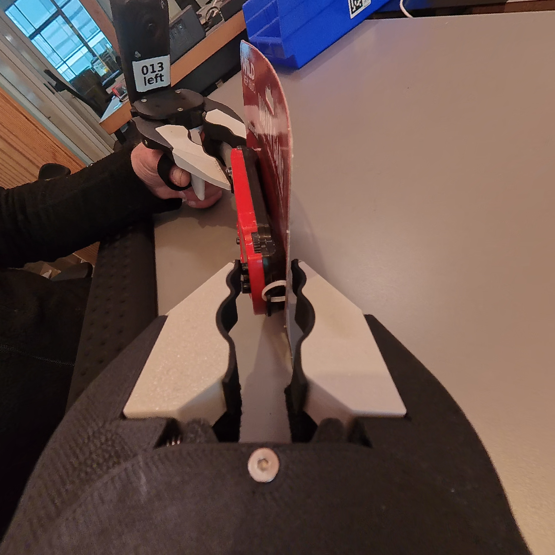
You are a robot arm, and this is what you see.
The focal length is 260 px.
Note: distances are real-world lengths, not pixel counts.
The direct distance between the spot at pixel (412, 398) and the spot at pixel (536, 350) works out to 11 centimetres.
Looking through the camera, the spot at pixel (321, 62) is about 48 centimetres away.
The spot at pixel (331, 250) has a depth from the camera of 22 centimetres.
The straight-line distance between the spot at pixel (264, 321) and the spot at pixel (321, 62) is 51 centimetres.
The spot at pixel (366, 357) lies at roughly 8 centimetres from the camera.
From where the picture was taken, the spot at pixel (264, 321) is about 21 centimetres away.
